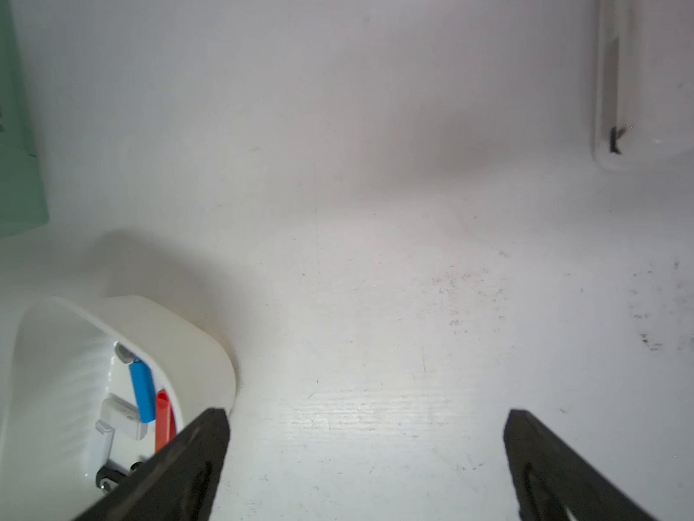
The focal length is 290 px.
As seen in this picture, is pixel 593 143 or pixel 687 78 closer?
pixel 687 78

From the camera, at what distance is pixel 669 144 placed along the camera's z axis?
4.82 inches

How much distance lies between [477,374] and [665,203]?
0.443ft

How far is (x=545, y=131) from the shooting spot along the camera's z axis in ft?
0.544

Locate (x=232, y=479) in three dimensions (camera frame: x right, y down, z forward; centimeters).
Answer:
(-9.7, 17.3, 25.2)

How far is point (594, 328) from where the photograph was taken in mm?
165

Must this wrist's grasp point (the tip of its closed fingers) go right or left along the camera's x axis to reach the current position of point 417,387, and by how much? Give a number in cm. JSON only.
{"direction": "right", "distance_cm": 4.5}

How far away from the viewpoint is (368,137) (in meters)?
0.198

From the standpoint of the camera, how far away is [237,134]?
0.747 ft

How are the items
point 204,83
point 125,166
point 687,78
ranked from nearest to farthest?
point 687,78, point 204,83, point 125,166

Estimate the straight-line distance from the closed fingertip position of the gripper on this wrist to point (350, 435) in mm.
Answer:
140

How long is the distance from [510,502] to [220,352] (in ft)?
0.741

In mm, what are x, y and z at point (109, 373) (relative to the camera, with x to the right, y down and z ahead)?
(-229, 101, 290)

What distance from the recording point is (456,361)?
19.0 cm

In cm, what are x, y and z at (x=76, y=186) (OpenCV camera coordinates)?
(-25.5, -6.5, 28.4)

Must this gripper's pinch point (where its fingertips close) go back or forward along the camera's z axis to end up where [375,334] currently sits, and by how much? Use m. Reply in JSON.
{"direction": "forward", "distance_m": 0.110}

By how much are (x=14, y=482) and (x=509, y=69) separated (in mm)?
516

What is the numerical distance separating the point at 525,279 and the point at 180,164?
0.270m

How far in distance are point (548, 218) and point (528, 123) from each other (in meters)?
0.053

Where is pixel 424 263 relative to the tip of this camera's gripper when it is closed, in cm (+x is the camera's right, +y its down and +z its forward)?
(4.8, -4.8, 9.6)

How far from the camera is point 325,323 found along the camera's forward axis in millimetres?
216

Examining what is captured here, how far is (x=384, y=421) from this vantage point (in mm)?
208

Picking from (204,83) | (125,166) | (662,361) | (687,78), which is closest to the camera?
(687,78)

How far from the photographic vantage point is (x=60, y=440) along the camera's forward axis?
0.987ft

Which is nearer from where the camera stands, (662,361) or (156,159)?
(662,361)

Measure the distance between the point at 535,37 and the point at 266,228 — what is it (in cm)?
20.6
